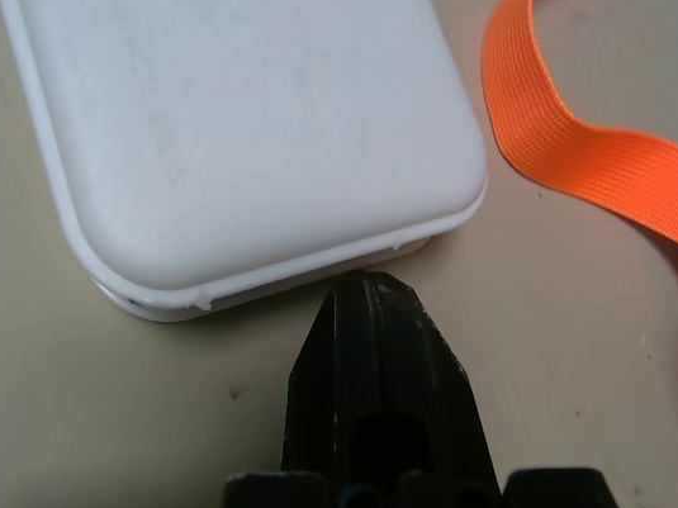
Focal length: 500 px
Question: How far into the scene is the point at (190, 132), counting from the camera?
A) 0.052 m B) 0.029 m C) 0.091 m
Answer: C

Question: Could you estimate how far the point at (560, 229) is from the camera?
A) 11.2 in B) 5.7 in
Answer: B

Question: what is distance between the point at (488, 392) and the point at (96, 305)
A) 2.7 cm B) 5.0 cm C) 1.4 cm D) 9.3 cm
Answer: D

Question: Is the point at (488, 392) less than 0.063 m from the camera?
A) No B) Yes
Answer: A

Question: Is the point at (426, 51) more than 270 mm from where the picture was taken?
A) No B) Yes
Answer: A

